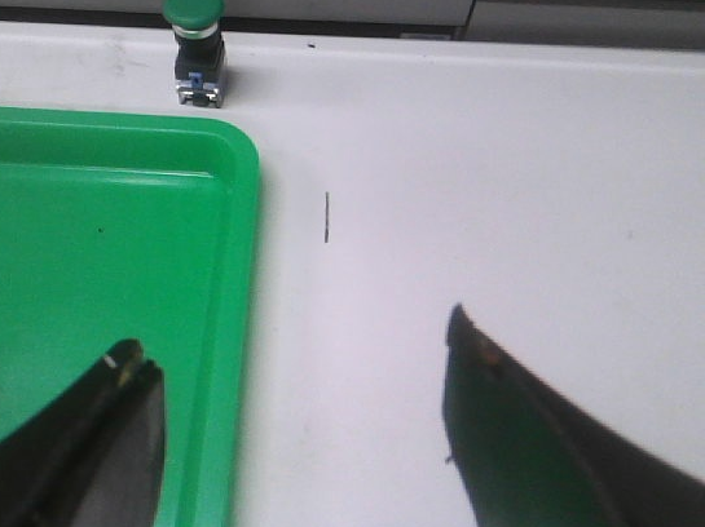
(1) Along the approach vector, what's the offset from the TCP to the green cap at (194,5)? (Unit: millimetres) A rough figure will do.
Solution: 310 millimetres
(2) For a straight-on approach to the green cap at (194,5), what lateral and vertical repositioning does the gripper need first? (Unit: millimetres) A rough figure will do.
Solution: left 62 millimetres, then up 49 millimetres
